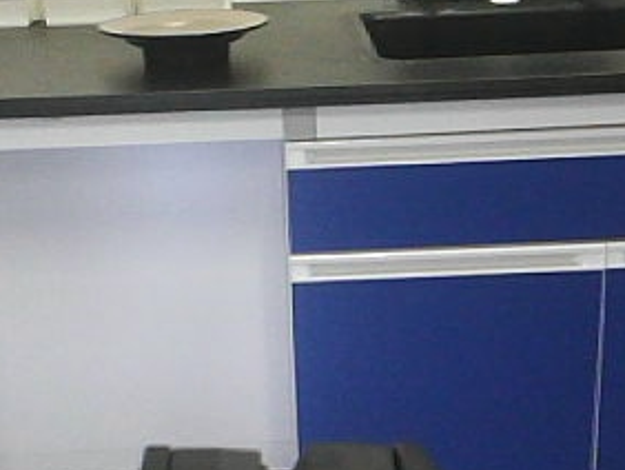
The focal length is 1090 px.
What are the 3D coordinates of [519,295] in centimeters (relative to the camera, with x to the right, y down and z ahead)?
(26.3, 7.8, 140.1)

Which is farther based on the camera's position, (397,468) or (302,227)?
(302,227)

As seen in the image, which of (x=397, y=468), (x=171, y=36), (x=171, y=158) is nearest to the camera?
(x=397, y=468)

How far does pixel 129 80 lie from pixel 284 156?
0.216 metres

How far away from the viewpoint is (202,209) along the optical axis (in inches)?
68.47

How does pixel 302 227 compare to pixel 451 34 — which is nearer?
pixel 302 227

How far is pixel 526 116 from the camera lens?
1320 mm

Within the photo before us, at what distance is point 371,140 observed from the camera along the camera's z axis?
1329 millimetres

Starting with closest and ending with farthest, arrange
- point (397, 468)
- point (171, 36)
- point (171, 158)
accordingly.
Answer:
1. point (397, 468)
2. point (171, 36)
3. point (171, 158)

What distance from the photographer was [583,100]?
1315 millimetres

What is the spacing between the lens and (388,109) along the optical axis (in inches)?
51.71

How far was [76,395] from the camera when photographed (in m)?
1.838

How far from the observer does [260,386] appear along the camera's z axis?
1844 millimetres

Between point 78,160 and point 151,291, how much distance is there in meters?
0.246

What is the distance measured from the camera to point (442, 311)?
1.404m

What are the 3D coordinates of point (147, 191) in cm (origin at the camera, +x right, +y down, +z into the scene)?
(-26.1, -6.8, 172.5)

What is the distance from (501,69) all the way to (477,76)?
43 mm

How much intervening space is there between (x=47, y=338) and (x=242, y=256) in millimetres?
354

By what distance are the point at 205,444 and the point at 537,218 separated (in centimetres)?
77.0

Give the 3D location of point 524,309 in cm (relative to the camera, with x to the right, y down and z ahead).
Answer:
(26.9, 9.5, 140.7)

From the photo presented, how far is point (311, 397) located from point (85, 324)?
1.704 ft

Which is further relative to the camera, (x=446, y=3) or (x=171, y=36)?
(x=446, y=3)

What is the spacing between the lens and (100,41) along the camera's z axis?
163.7cm
